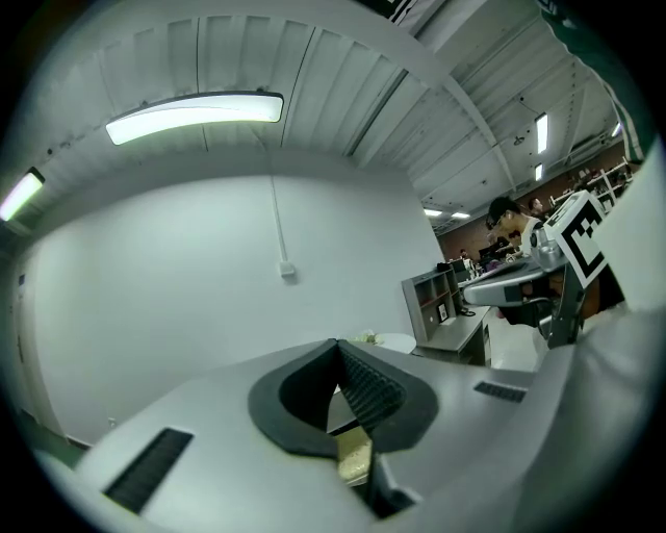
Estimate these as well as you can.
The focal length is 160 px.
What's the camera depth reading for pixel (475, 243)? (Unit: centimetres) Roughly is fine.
447 cm, roughly.
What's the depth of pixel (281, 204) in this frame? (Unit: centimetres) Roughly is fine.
I'd estimate 112 cm.
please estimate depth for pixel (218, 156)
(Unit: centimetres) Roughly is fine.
Approximately 101 cm.
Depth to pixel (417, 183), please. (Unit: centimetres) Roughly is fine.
Maybe 242 cm.
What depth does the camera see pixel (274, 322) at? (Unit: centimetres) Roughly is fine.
Close to 90 cm.
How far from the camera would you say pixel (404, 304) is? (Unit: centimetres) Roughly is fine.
Roughly 132 cm from the viewpoint.
